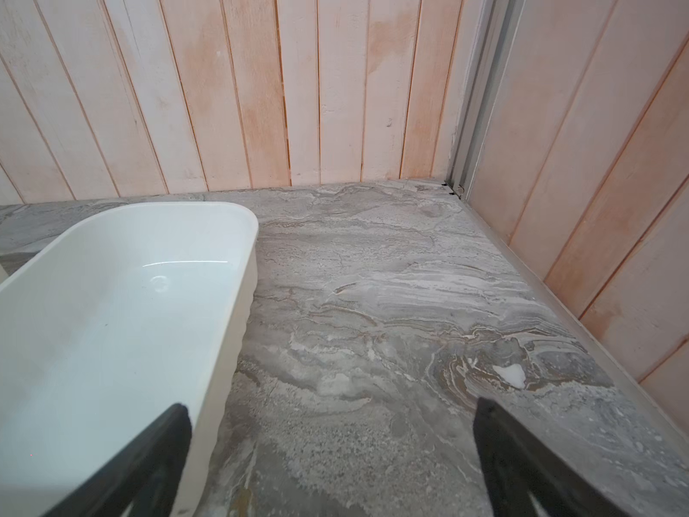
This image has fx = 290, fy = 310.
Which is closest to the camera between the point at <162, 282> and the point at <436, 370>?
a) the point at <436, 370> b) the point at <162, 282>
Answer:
a
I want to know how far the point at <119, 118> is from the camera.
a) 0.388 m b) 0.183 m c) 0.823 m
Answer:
a
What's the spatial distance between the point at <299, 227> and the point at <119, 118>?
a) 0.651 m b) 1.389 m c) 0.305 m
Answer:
c
